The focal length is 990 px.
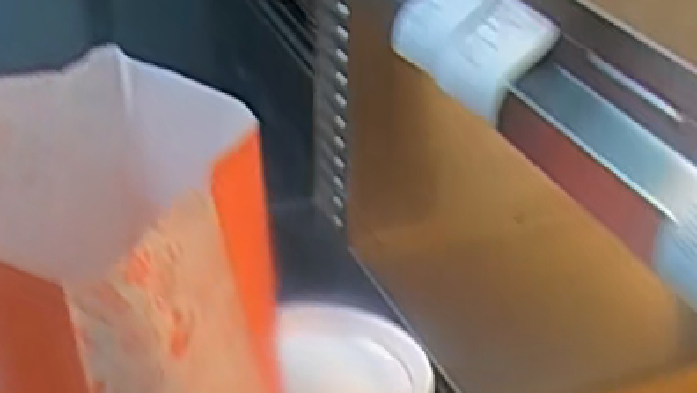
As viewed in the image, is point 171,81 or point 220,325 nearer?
point 220,325

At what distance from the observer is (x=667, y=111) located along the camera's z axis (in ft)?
1.929

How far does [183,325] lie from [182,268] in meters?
0.036

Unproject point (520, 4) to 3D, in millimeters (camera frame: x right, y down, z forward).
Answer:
(119, -134, 692)

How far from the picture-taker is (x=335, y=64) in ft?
3.393

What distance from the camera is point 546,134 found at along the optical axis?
631 mm

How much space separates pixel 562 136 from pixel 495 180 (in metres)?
0.577

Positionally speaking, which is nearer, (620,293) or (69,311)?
(69,311)

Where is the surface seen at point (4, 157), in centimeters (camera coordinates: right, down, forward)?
(-23.8, -2.5, 75.3)

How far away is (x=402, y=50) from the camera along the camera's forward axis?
2.585 ft

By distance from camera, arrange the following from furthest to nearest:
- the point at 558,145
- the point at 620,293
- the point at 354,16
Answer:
the point at 620,293
the point at 354,16
the point at 558,145

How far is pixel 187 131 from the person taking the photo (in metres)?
0.759

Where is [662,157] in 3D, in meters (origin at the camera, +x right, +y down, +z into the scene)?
(0.185, -0.024, 0.570)

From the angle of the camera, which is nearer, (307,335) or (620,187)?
(620,187)

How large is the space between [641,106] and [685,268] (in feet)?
0.393

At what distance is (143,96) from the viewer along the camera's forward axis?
0.787 meters

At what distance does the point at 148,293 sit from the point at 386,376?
0.408 metres

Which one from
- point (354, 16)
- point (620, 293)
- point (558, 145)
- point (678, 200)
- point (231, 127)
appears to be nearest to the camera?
point (678, 200)

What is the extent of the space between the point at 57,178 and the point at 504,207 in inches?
24.27

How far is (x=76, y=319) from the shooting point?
58.6cm

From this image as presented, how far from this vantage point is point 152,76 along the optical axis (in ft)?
2.591

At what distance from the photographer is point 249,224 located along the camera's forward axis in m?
0.706
